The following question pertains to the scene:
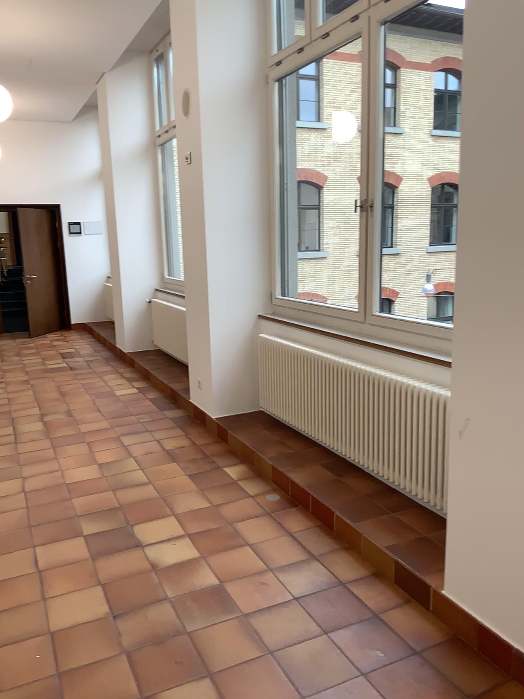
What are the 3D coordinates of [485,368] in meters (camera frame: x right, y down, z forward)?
(0.80, 0.09, 2.05)

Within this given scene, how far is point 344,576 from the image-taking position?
2674mm

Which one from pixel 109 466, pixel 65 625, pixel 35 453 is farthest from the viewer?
pixel 35 453

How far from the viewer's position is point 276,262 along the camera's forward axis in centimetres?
470

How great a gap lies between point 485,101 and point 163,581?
2.35 metres

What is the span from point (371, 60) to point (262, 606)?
2948 millimetres

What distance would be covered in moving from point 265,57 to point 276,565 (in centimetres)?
358

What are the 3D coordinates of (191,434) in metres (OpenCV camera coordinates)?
(-0.56, 0.73, 4.61)

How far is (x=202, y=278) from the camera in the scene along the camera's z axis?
4746 mm

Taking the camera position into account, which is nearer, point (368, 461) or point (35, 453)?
point (368, 461)

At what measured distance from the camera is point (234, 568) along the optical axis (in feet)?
9.06

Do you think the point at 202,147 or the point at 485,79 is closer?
the point at 485,79

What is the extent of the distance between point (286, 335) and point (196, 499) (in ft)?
4.57

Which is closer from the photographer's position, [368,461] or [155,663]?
[155,663]

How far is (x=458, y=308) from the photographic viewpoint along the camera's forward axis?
2.08m

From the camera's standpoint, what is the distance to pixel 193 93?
4.40 m

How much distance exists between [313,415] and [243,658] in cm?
199

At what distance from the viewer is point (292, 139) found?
15.4 ft

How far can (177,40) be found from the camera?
449 cm

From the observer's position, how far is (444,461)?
2.56 m

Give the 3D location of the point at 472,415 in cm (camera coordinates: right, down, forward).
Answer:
(77, 27, 211)

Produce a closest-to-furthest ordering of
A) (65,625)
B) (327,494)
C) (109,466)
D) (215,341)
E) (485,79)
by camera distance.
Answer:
(485,79)
(65,625)
(327,494)
(109,466)
(215,341)

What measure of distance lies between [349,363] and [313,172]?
2.01 meters
